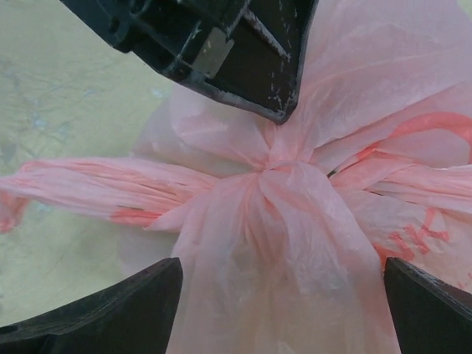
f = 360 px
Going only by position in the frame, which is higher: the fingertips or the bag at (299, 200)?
the bag at (299, 200)

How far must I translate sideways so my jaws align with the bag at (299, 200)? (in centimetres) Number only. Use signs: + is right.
0.7

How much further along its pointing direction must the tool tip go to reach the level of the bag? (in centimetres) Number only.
2.1

